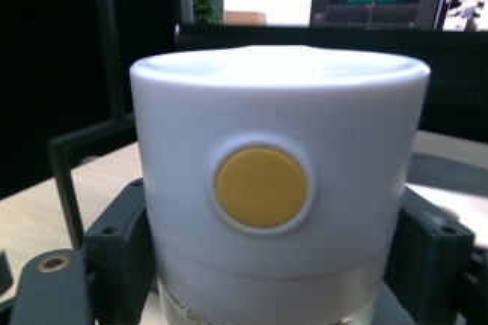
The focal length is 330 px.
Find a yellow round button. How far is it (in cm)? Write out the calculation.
Location: (261, 187)
Edge pixels: (216, 187), (308, 187)
Apparent size = 308 - 216 = 92 px
Physical size ~ 1.6 cm
Depth = focal length * physical size / apparent size = 330 * 1.6 / 92 = 5.7 cm
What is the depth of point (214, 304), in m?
0.069
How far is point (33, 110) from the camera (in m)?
1.340
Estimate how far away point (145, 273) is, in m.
0.084
